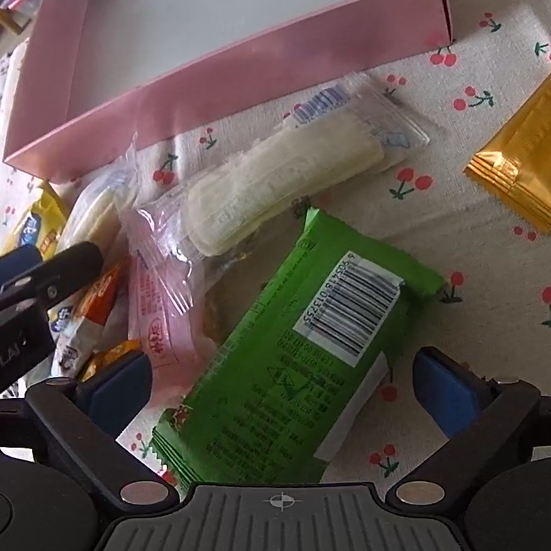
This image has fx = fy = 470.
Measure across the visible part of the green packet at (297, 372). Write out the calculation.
Real size: about 4.4 cm
Edges: (234, 331), (357, 412)
Apparent size = sqrt((357 - 234)^2 + (412 - 331)^2) = 147 px
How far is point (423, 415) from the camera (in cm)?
15.6
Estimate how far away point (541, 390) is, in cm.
14.0
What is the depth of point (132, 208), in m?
0.198
